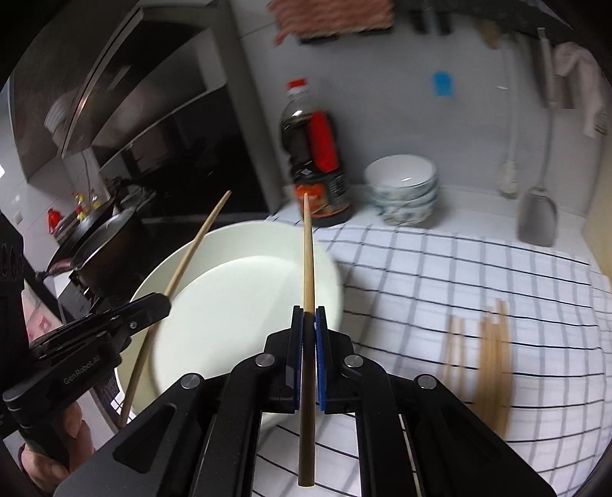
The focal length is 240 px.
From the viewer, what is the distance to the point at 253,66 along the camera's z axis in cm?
34.2

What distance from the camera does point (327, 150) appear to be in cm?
33.1

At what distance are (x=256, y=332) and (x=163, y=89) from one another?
0.536m

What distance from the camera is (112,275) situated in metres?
0.307

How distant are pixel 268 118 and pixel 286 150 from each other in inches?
5.51

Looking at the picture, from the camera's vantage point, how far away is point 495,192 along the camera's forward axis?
1.074 ft

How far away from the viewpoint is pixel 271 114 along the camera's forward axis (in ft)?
1.354

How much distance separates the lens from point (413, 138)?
13.53 inches

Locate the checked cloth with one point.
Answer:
(459, 268)

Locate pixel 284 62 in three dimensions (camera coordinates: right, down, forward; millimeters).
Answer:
(-42, -371, 321)

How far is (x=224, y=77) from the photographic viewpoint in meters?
0.300

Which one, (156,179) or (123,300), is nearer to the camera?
(123,300)

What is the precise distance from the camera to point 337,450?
0.533 feet

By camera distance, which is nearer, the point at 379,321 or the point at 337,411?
the point at 337,411

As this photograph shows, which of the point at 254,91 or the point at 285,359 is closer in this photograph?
the point at 285,359

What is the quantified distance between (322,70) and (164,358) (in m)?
0.516

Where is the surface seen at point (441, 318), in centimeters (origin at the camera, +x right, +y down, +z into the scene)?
(15.7, 6.7, 23.8)

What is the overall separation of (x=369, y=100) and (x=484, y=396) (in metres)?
0.454
